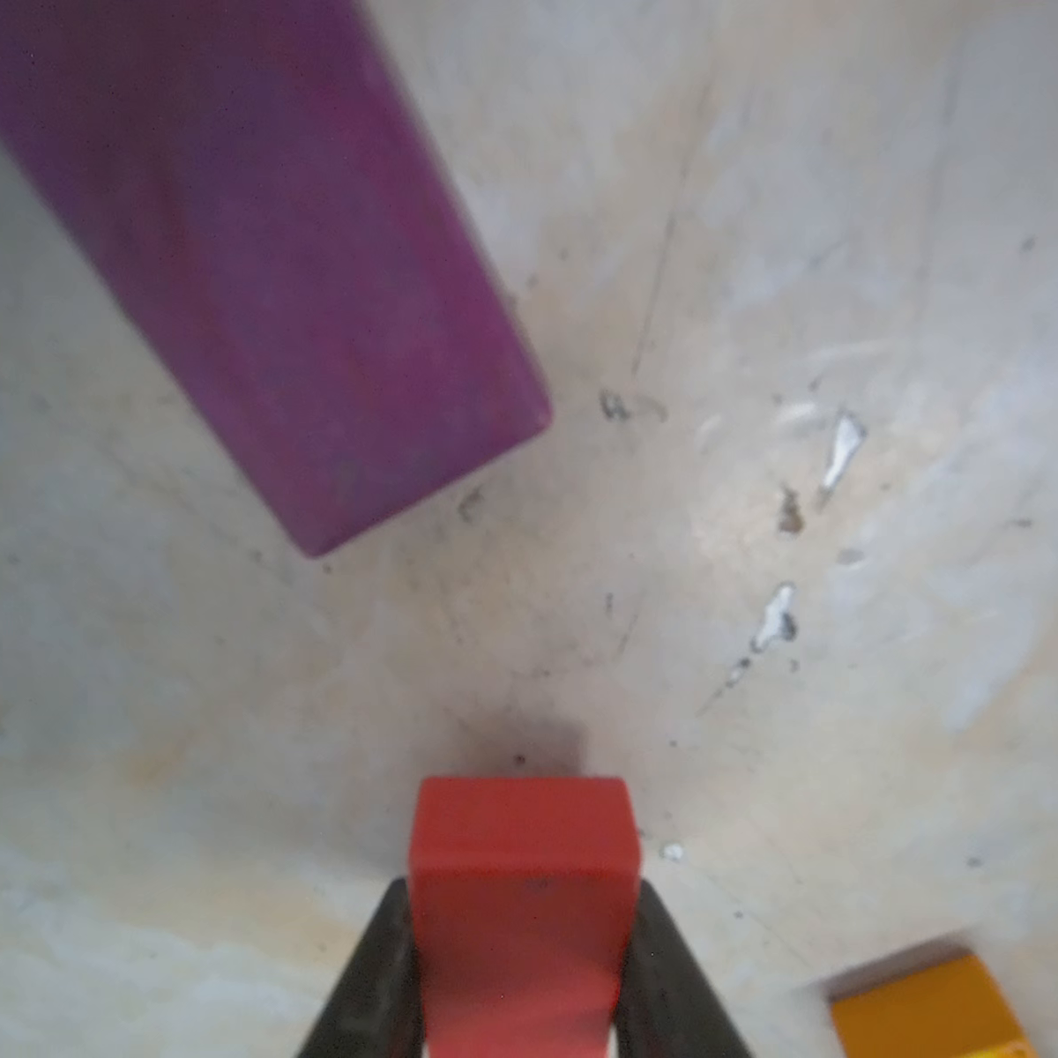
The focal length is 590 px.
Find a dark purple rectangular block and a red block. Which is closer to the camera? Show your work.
Dark purple rectangular block: pixel (209, 130), depth: about 4.5 cm
Red block: pixel (525, 850), depth: about 7.1 cm
Compare the depths: 4.5 < 7.1
Closer to the camera: dark purple rectangular block
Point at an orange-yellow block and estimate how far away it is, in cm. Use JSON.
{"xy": [937, 1011], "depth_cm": 10.4}
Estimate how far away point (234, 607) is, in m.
0.077
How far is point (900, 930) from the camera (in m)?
0.103
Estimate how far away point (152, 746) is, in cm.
8.8
